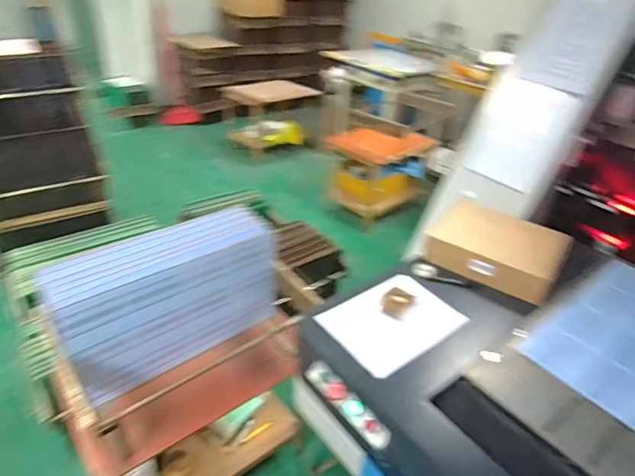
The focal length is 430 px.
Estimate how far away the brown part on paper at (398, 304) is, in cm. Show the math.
Edge pixels: (382, 296), (408, 310)
True span ≈ 7.2 cm
Span in pixels = √((408 - 382)² + (310 - 296)²) = 30 px
Depth = focal length · true span / span in pixels = 430 · 7.2 / 30 = 103.2 cm
